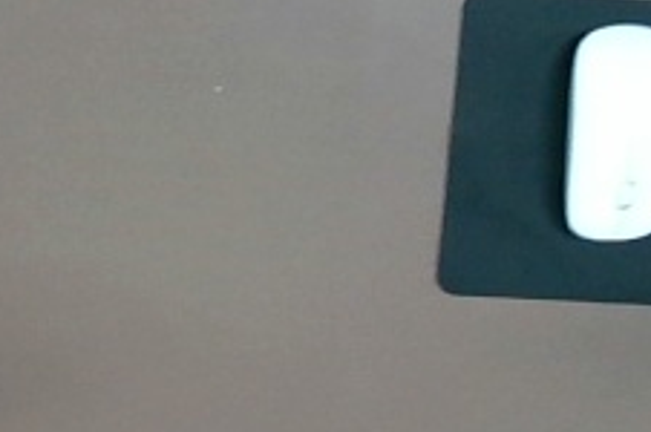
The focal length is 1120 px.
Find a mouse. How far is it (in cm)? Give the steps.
Position in the image: (623, 128)
Edges: (626, 24), (626, 240)
Size in the image = 240 - 24 = 216 px
True size: about 11.4 cm
Depth = focal length * true size / size in the image = 1120 * 11.4 / 216 = 59.1 cm
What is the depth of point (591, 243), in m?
0.601
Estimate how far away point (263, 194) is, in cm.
59.0
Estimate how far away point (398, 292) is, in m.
0.602
